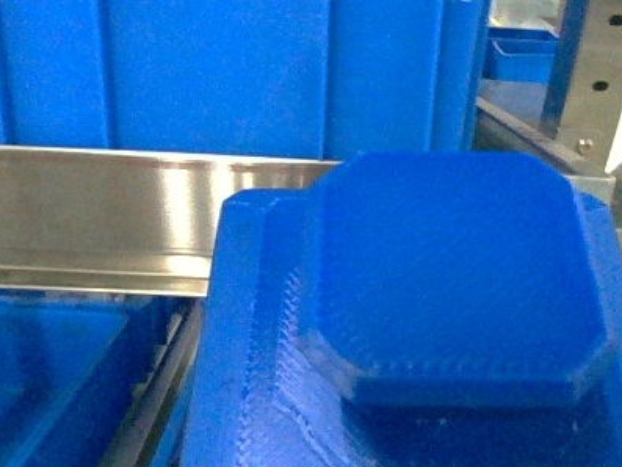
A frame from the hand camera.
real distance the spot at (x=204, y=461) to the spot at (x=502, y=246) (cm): 4
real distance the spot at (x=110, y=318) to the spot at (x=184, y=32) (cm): 76
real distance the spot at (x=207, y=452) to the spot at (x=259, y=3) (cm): 35
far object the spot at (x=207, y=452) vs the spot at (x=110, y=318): spot at (x=110, y=318)
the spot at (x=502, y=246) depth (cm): 6
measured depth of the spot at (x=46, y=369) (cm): 108
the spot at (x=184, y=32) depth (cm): 38
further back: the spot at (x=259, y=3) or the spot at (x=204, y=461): spot at (x=259, y=3)
